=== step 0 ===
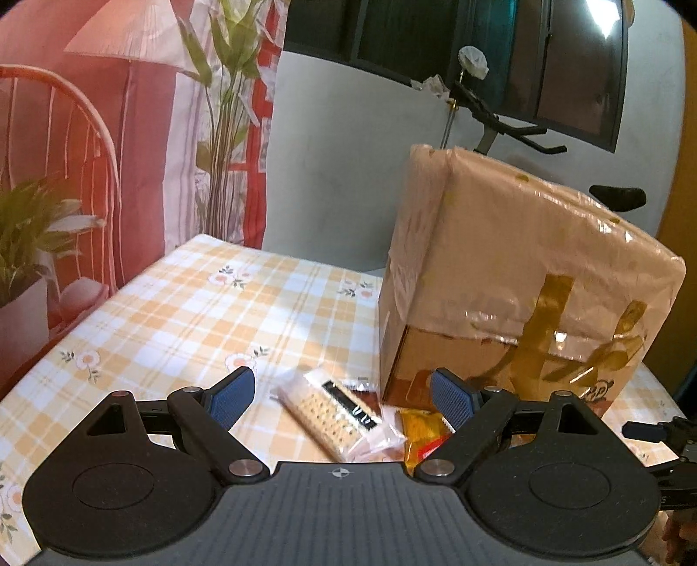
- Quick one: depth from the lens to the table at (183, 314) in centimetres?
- 35.3 centimeters.
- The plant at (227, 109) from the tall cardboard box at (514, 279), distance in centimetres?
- 60.6 centimeters.
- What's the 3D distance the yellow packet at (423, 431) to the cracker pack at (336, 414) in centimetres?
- 7.6 centimeters.
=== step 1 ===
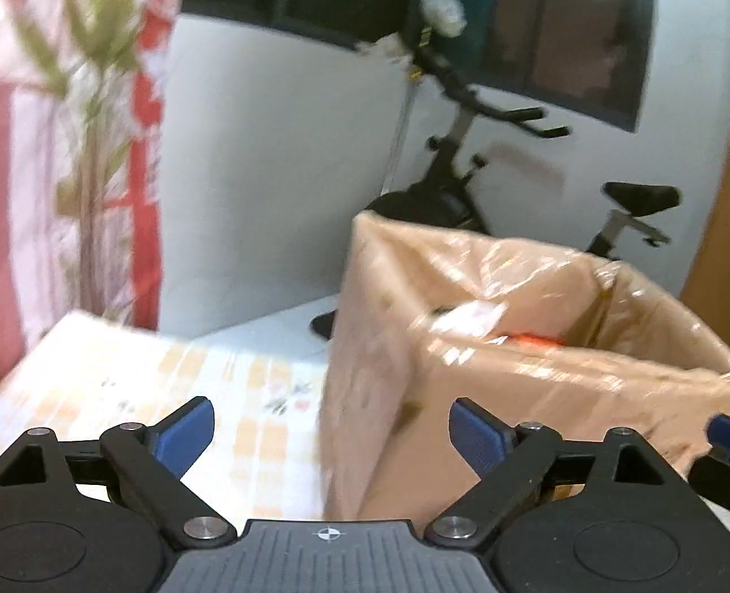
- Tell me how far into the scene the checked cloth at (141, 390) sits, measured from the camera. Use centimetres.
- 38.8 centimeters.
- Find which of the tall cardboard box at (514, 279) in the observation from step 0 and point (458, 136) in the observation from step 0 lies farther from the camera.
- Point (458, 136) in the observation from step 0.
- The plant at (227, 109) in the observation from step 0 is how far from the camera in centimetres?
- 54.8 centimeters.
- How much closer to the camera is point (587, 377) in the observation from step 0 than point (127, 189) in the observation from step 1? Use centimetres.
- 36.6 centimeters.
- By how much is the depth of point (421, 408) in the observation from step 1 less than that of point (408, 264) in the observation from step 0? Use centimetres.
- 9.2 centimeters.
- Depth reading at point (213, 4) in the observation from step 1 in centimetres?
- 94.1 centimeters.
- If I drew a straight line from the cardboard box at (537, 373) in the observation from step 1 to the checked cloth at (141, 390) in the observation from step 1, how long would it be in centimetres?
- 38.1 centimeters.
